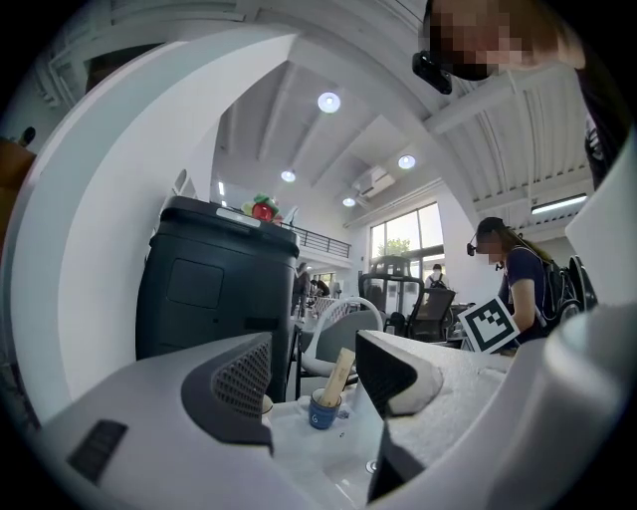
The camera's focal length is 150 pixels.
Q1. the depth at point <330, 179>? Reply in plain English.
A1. The image puts point <330, 179> at a depth of 5.84 meters.

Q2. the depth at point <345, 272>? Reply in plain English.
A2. The image puts point <345, 272> at a depth of 7.25 meters.

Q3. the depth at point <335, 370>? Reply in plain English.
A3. The image puts point <335, 370> at a depth of 0.35 meters.

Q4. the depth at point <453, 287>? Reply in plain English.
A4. The image puts point <453, 287> at a depth of 3.41 meters.

